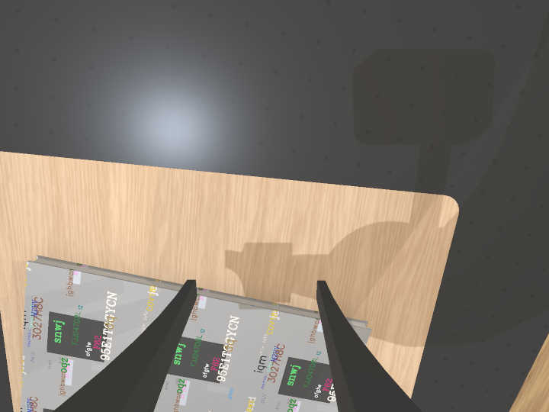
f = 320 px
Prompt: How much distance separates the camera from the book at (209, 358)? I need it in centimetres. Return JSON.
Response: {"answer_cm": 22.7}

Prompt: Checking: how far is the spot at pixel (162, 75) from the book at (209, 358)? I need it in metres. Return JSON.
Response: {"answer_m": 0.189}

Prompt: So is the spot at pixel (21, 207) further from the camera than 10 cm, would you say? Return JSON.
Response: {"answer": true}

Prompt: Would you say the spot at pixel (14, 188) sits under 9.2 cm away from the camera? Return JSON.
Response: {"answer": false}

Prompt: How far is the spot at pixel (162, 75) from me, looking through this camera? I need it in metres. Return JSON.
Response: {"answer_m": 0.188}

